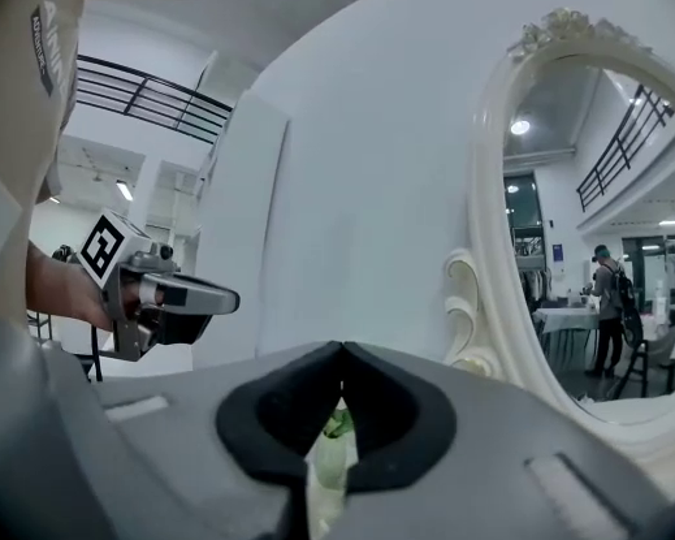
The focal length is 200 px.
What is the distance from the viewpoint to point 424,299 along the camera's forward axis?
1.116 feet

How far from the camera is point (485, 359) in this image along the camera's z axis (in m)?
0.213

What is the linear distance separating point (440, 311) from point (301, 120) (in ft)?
2.992

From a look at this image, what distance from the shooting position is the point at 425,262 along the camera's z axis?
343 mm

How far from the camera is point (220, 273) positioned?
660mm

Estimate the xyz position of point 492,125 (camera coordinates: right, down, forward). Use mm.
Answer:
(240, -214, 203)

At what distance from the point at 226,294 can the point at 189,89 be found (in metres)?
3.941

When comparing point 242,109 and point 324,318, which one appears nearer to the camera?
point 324,318

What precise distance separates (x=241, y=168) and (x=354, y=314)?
0.695 metres

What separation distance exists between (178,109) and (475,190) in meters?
3.791

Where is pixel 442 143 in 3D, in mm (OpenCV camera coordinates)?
(216, -252, 319)

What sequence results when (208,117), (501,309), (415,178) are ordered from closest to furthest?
(501,309) < (415,178) < (208,117)

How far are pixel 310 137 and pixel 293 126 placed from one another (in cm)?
21.8

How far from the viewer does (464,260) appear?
0.773ft

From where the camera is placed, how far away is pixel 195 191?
110.9cm

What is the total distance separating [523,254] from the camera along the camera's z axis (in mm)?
200

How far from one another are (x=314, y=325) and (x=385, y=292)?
0.792 feet

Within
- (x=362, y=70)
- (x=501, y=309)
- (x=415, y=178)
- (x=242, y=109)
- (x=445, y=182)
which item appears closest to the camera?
(x=501, y=309)

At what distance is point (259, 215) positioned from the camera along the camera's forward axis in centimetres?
75.0

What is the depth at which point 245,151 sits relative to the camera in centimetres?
68.0

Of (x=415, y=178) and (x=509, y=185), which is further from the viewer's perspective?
(x=415, y=178)

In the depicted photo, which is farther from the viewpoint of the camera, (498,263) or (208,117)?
(208,117)

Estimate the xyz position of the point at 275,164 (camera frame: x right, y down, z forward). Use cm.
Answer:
(-28.4, -46.4, 77.8)
